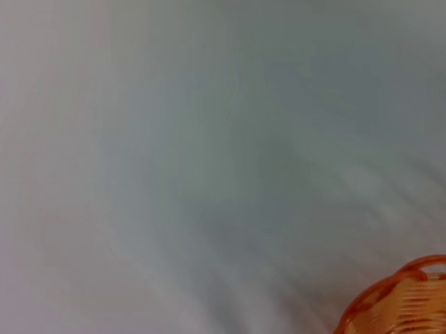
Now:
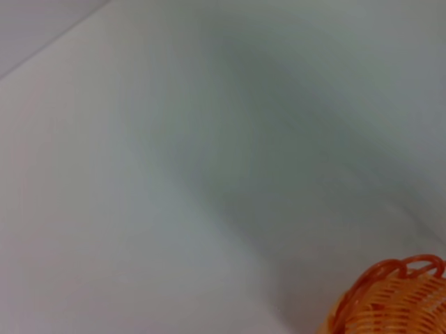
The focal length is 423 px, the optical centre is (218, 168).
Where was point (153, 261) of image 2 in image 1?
[141, 198]
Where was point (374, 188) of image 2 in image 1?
[431, 93]
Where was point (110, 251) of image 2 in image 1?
[83, 186]
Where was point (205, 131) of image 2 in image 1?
[203, 25]
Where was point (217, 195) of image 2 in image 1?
[222, 110]
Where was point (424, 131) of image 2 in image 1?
out of view
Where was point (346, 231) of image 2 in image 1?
[395, 150]
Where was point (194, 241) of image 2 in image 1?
[193, 170]
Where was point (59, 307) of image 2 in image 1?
[20, 260]
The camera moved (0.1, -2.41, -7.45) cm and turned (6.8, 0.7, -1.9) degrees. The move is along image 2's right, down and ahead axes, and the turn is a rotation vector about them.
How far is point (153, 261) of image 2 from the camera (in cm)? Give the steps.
In image 1: (141, 198)
Lens distortion: small
With the camera's turn undone = (141, 198) rotated by (-6.8, -0.7, 1.9) degrees = (133, 247)
Disparity in x = 133 − 153 = -20 px
Pixels from centre = 133 − 218 = -85 px
Depth = (focal length × move right − pixels from centre × move ahead) ÷ disparity = (423 × 0.1 − (-85) × (-7.45)) ÷ (-20) = (42.3 − 633.25) ÷ (-20) = -590.95 ÷ (-20) = 29.5 cm
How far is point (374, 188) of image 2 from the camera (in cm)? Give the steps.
In image 1: (431, 93)
Lens distortion: small
With the camera's turn undone = (431, 93) rotated by (-6.8, -0.7, 1.9) degrees = (423, 151)
Disparity in x = 423 − 374 = 49 px
Pixels from centre = 423 − 218 = 205 px
Depth = (focal length × move right − pixels from centre × move ahead) ÷ disparity = (423 × 0.1 − 205 × (-7.45)) ÷ 49 = (42.3 − (-1527.25)) ÷ 49 = 1569.55 ÷ 49 = 32.0 cm
